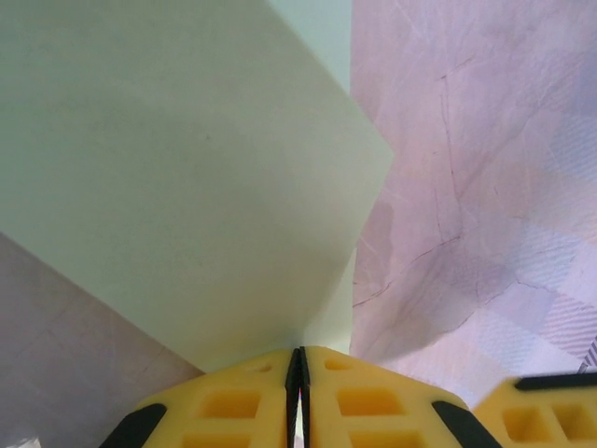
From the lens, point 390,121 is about 83 mm away.
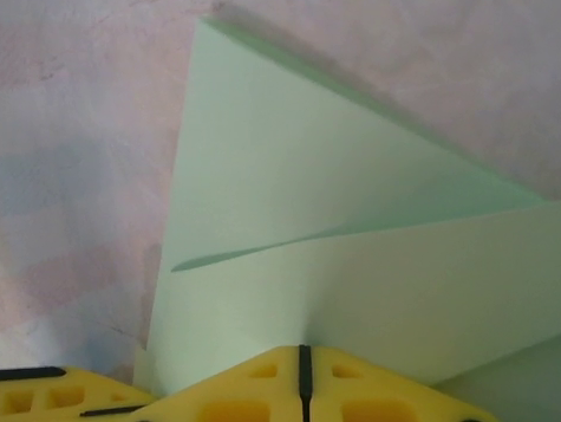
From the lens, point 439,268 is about 70 mm away.
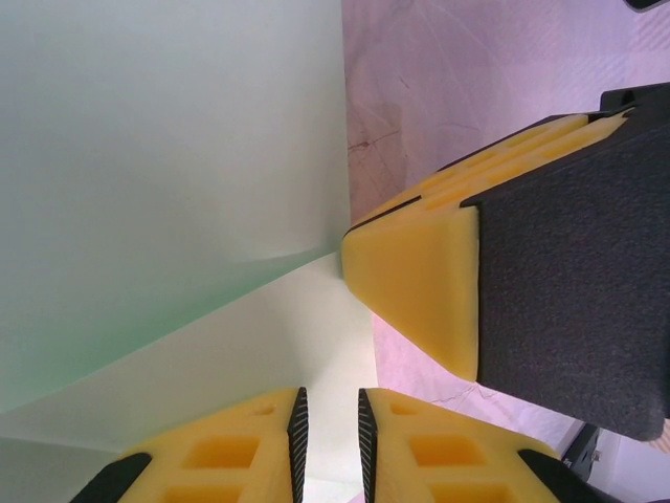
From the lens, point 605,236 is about 65 mm away.
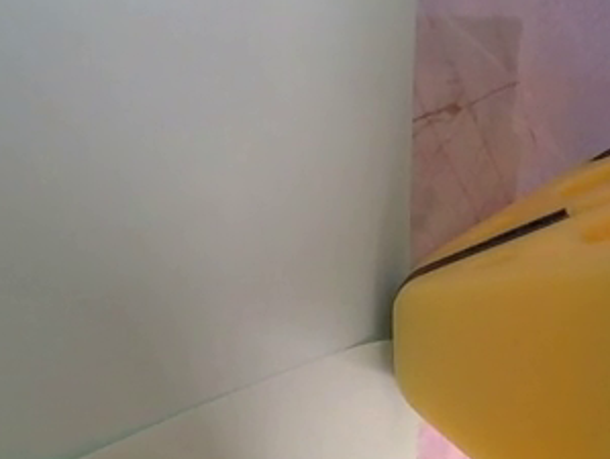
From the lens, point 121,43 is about 70 mm away.
